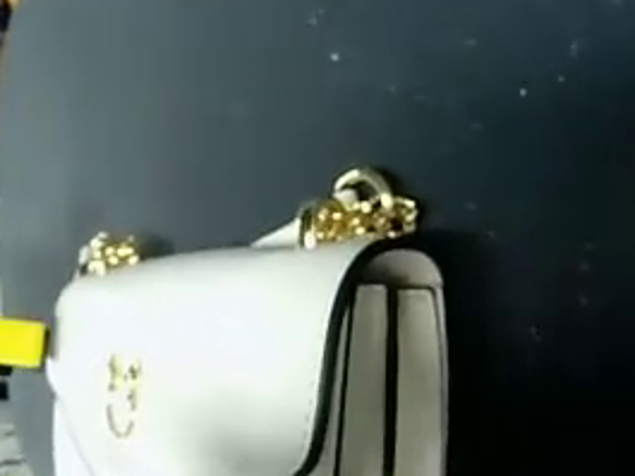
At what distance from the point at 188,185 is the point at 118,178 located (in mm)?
89

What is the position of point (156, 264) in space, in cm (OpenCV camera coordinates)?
(-5.7, 0.9, 17.4)

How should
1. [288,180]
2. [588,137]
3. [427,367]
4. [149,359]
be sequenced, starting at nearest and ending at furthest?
1. [588,137]
2. [427,367]
3. [149,359]
4. [288,180]

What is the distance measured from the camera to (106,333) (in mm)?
182

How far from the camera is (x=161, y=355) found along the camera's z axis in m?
0.149

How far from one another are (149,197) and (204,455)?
180 millimetres

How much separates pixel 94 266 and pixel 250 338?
6.34 inches

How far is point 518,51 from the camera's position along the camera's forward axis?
4.87 inches

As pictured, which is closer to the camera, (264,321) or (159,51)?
(264,321)

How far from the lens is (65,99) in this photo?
0.396 meters

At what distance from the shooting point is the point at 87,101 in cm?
35.1

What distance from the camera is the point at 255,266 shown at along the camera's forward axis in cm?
13.1

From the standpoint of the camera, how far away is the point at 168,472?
5.41 inches

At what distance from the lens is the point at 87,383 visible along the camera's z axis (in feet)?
0.623

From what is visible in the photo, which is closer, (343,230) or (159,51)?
(343,230)

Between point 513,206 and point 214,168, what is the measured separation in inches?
5.55

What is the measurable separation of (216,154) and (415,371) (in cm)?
13.8

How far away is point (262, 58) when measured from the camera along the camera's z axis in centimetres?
20.0

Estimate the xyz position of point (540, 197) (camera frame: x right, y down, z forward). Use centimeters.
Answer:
(5.7, -1.1, 12.1)

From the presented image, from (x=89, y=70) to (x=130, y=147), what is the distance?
111mm

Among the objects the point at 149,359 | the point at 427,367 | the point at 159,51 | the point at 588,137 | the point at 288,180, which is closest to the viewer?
the point at 588,137

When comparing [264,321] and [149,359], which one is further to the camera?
[149,359]

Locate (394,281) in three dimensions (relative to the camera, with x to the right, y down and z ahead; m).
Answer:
(0.020, 0.011, 0.132)
